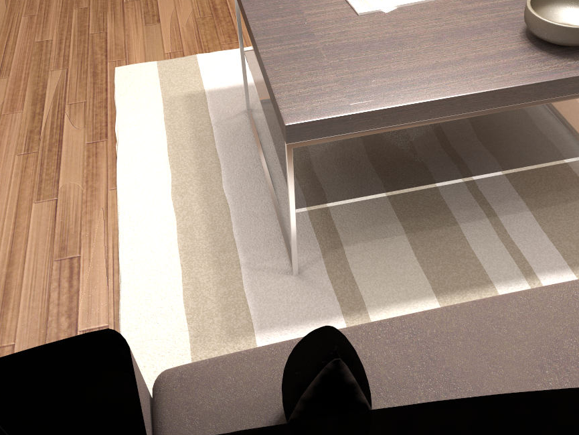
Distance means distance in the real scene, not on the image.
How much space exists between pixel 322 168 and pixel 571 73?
668mm

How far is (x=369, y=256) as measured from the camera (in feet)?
5.89

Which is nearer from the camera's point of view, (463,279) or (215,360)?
(215,360)

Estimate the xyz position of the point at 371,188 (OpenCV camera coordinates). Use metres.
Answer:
(0.22, -0.08, 1.62)

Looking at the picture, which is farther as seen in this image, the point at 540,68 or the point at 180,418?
the point at 540,68

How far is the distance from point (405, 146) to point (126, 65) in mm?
1441

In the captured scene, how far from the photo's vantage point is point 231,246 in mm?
1843

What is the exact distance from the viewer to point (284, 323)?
5.38ft

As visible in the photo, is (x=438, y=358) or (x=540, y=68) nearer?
(x=438, y=358)

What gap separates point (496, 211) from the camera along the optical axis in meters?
1.90

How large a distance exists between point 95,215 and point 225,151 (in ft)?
1.68

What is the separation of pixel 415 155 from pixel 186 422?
108 cm

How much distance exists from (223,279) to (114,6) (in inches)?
75.5

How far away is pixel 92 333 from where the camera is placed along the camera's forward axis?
2.84ft

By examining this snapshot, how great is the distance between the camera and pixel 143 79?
8.25 feet

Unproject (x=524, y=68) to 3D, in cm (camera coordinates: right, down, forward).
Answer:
(58, -37, 147)

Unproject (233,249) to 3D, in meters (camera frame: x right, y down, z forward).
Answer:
(-0.17, 0.10, 1.83)

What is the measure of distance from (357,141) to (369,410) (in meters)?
1.02

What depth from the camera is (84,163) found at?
216 centimetres

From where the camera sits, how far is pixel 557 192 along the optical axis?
6.39 ft

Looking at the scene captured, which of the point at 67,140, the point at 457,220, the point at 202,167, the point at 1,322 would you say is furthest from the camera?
the point at 67,140

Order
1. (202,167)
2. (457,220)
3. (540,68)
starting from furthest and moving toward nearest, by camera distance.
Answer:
(202,167), (457,220), (540,68)

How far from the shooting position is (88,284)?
69.7 inches
